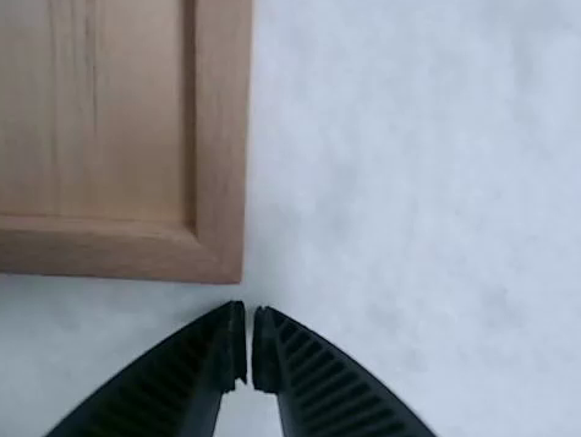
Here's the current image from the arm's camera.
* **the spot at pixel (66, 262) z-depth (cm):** 11.5
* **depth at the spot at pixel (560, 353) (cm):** 13.1
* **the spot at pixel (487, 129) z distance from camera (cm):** 11.2
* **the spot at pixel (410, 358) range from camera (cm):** 13.1
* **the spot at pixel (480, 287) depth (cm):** 12.4
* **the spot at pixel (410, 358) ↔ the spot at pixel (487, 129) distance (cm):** 5.5
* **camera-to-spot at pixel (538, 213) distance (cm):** 11.9
